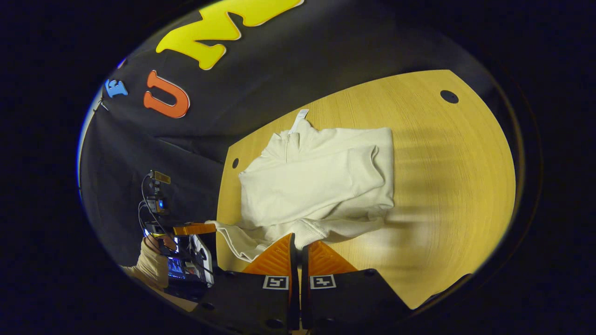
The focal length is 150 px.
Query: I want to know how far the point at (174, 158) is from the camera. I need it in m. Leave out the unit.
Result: 0.73
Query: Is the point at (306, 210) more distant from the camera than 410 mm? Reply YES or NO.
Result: NO
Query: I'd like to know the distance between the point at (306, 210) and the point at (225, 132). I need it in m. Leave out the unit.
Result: 0.61
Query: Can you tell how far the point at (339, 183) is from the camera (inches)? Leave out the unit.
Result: 11
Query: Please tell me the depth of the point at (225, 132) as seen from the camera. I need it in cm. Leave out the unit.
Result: 66
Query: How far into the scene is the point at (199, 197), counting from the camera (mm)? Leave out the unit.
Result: 956
